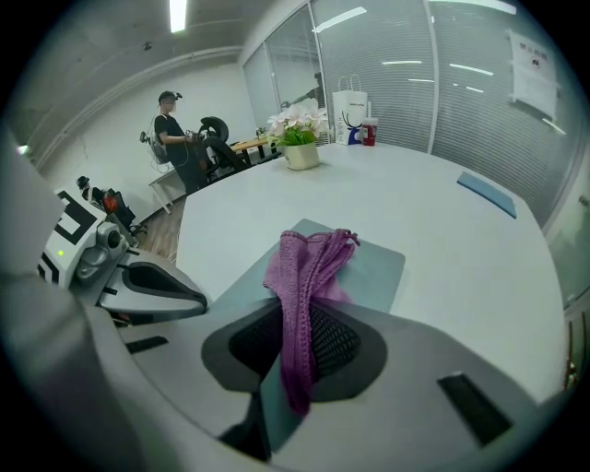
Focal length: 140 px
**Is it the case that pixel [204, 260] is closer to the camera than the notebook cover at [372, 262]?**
no

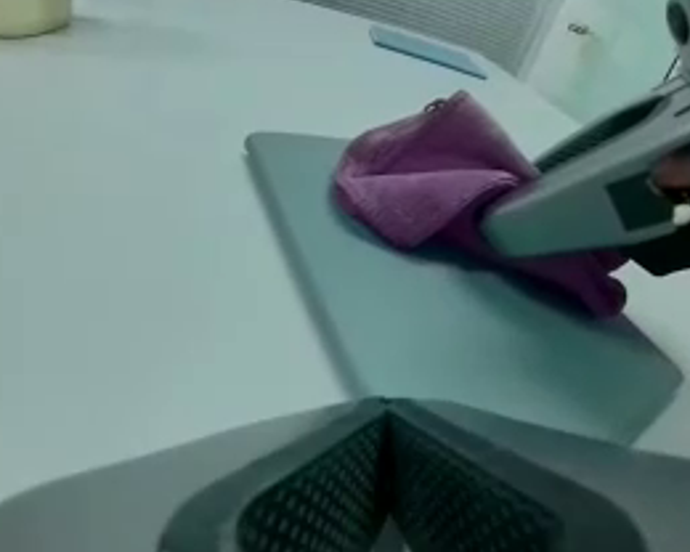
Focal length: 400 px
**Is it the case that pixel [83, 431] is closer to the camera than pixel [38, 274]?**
yes

